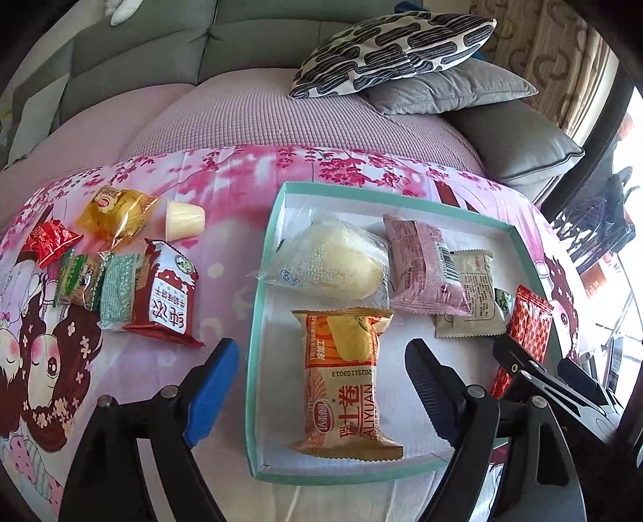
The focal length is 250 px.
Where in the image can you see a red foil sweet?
(50,241)

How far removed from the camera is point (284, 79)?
446mm

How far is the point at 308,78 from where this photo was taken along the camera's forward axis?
35.8 centimetres

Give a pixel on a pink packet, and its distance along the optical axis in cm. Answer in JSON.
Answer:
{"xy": [426, 269], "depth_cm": 16.3}

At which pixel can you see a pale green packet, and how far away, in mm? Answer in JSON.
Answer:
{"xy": [119, 289], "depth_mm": 143}

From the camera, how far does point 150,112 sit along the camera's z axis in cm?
41.7

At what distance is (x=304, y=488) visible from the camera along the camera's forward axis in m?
0.12

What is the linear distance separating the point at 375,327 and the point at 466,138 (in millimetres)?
522

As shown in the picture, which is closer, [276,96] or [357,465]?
[357,465]

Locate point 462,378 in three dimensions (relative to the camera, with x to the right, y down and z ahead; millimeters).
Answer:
(115, 82, 163)

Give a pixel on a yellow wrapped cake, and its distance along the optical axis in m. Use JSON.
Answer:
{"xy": [117, 217], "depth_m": 0.167}

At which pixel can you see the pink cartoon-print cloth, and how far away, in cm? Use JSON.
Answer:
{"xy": [225, 177], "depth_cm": 24.8}

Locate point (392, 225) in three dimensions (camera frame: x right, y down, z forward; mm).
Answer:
(65, -47, 216)

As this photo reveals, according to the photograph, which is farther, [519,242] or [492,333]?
[519,242]

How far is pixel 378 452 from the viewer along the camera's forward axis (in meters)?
0.10

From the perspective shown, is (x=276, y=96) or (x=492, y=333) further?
(x=276, y=96)

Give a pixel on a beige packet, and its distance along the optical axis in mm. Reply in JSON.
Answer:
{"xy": [474, 297], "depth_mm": 175}

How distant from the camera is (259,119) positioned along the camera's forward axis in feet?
1.08

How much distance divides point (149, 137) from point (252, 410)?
1.515 ft

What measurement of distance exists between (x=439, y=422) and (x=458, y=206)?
290 mm

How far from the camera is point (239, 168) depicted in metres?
0.26

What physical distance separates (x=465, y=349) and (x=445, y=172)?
0.883ft

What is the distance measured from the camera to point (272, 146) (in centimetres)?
29.2
